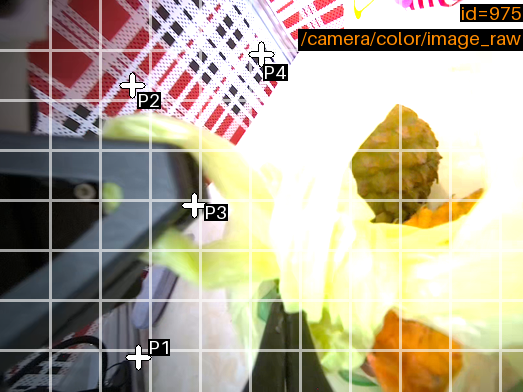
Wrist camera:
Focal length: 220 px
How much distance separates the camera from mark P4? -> roughly 62.2 centimeters
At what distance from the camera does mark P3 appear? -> roughly 6.3 centimeters
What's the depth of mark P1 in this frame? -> roughly 39.5 centimeters
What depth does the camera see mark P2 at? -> roughly 50.3 centimeters
